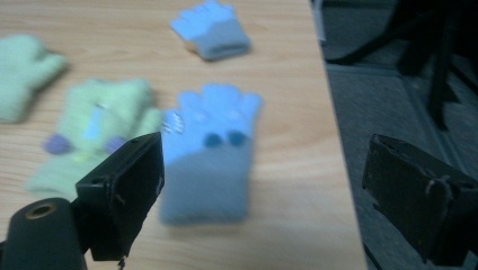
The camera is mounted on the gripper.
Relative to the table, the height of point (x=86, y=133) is 0.8 inches.
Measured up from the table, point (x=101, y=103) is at 1.0 inches.
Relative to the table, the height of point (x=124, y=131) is 0.8 inches.
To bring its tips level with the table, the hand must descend 2.8 inches.
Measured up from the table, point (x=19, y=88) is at 0.7 inches.
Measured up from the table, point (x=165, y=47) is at 0.0 inches.
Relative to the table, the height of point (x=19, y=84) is 0.7 inches.
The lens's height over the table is 6.4 inches.
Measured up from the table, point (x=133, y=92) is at 1.1 inches.
